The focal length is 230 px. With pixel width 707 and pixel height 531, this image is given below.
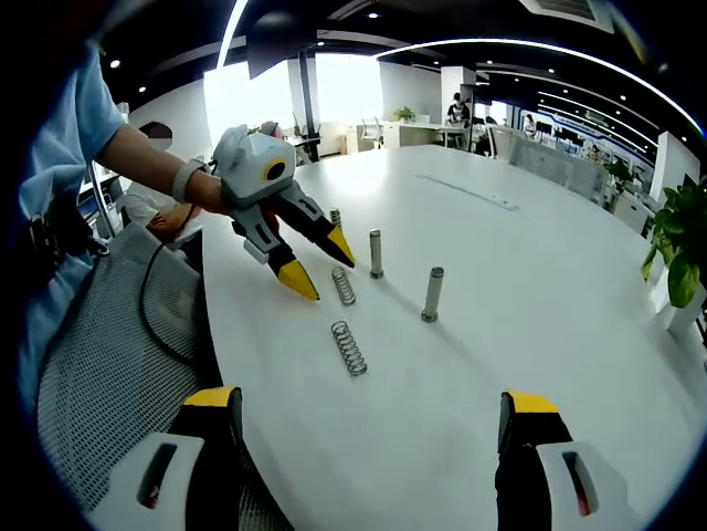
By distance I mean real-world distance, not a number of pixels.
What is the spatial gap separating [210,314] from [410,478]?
0.896ft

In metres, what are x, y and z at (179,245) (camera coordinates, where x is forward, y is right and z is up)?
(0.778, -0.816, 0.165)

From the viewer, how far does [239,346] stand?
0.681ft

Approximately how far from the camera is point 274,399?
0.167 metres

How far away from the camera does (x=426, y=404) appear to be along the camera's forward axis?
0.160 metres

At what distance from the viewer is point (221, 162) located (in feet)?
0.539

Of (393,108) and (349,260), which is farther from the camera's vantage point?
(393,108)

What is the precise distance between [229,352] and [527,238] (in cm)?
47.0

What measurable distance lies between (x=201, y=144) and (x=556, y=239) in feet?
15.027

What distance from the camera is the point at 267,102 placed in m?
2.896

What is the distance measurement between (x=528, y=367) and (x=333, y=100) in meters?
5.019

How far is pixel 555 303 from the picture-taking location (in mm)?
222

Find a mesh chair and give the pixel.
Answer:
[123, 366]

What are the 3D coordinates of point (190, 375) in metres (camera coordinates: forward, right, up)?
(0.178, -0.181, -0.096)

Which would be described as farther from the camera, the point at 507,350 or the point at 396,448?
the point at 507,350

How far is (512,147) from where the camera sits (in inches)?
32.43

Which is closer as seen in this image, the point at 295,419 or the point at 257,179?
the point at 295,419

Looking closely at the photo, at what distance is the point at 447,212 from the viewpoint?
0.407 m
